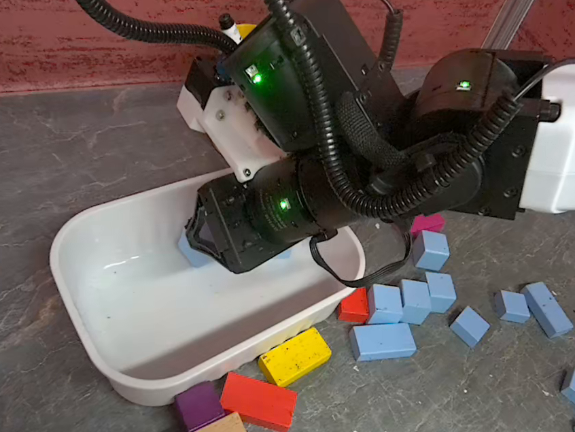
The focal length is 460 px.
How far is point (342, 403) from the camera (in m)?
0.41
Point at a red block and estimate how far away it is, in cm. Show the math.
Location: (262, 402)
Edges: (223, 392), (293, 413)
Apparent span = √((293 - 223)² + (413 - 392)²) = 73 px
Actual span ≈ 5.9 cm
Distance from the camera = focal length × actual span / apparent span = 460 × 5.9 / 73 = 37.2 cm
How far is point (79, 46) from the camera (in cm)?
53.2
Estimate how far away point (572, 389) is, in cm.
46.9
